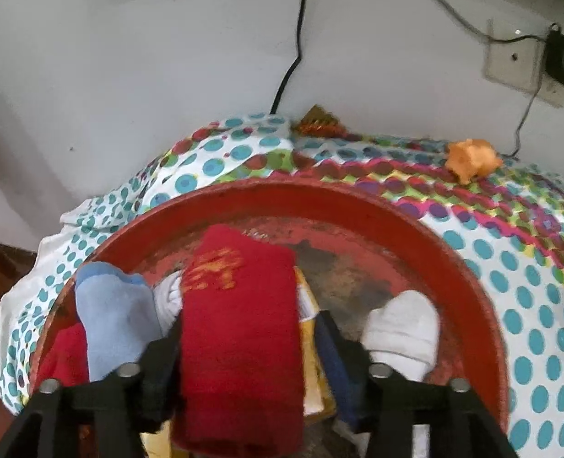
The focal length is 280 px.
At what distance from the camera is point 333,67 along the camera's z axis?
311 mm

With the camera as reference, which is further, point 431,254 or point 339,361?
point 431,254

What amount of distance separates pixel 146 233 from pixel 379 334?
201 mm

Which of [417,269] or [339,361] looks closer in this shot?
[339,361]

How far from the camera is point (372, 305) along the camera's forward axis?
0.198 meters

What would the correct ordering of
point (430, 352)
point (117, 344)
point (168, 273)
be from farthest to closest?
point (168, 273), point (430, 352), point (117, 344)

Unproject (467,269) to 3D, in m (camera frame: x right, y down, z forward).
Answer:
(0.134, 0.027, 0.169)

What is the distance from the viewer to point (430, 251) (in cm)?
19.3

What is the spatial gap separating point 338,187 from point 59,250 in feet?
1.842

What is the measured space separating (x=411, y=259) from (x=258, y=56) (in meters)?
0.299

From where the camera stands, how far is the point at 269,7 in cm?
26.2

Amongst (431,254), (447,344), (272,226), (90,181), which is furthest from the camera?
(90,181)

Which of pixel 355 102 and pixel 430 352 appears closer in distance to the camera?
pixel 430 352

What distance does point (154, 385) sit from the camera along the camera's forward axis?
66 millimetres

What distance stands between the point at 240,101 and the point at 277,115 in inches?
2.21

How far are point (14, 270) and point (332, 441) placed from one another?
3.620ft

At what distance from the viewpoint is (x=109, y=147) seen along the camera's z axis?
45.7cm

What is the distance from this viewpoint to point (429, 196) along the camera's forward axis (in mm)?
273

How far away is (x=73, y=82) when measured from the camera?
34.9 cm

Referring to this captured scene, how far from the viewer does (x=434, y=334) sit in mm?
149

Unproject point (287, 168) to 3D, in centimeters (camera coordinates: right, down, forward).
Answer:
(0.6, -6.6, 30.2)

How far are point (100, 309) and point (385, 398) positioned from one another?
0.454 ft

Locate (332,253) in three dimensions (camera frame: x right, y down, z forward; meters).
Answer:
(0.042, 0.020, 0.233)
